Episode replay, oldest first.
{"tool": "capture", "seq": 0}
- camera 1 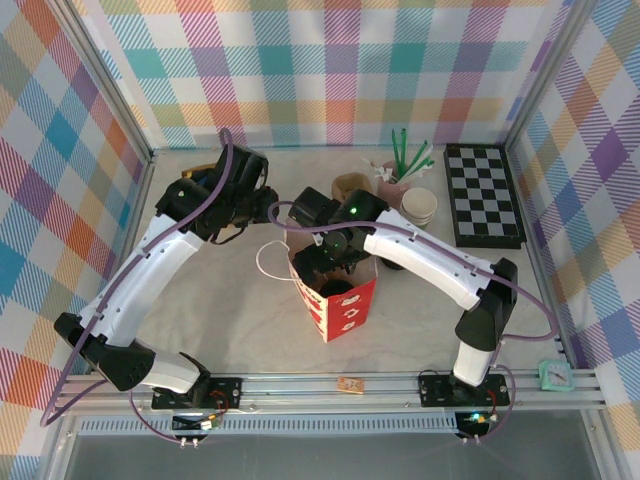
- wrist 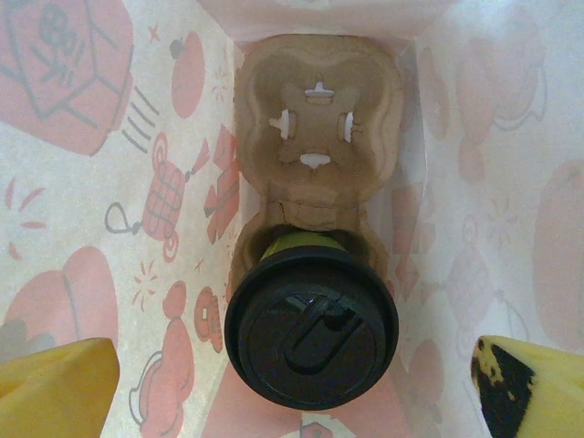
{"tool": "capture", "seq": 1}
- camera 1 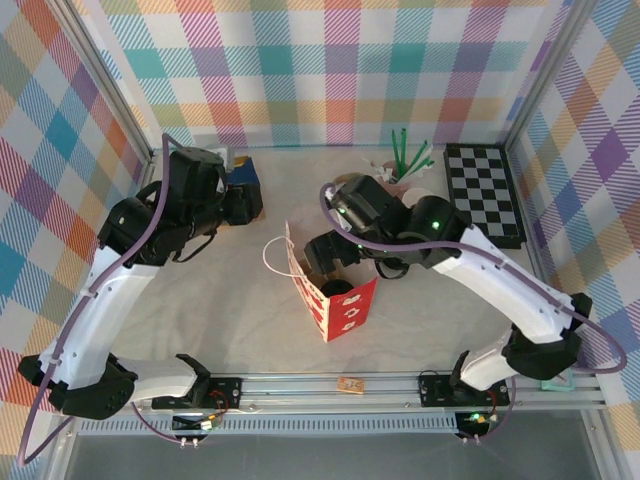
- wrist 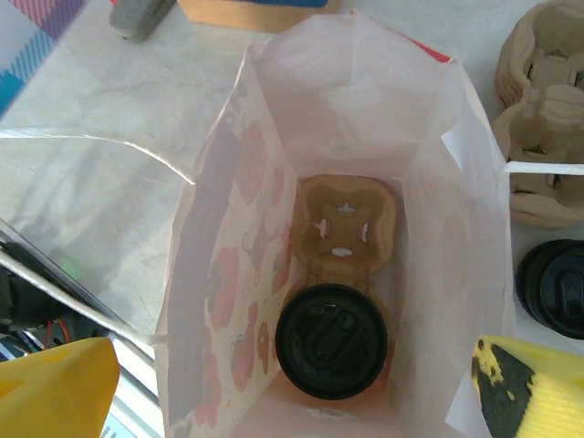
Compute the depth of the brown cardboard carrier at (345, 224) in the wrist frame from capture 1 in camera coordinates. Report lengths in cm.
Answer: 41.2 cm
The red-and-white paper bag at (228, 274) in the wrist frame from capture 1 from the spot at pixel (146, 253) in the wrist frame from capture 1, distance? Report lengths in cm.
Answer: 25.8 cm
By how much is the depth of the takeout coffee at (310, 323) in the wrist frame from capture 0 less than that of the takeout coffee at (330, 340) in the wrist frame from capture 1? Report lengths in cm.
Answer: 10.6 cm
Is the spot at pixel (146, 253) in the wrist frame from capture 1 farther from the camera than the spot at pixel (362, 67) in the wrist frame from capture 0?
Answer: yes
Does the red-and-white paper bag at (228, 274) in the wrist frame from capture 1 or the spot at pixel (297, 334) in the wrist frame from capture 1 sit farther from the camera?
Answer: the spot at pixel (297, 334) in the wrist frame from capture 1
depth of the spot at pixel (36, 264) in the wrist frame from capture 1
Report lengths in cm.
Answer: 47.0 cm
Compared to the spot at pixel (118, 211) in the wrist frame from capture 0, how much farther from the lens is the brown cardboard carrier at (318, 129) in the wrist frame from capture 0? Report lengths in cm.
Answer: 15.5 cm
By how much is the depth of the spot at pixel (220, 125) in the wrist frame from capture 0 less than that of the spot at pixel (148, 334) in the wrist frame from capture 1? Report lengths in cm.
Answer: 22.7 cm
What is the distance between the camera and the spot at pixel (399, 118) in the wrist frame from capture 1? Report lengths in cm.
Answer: 23.6 cm
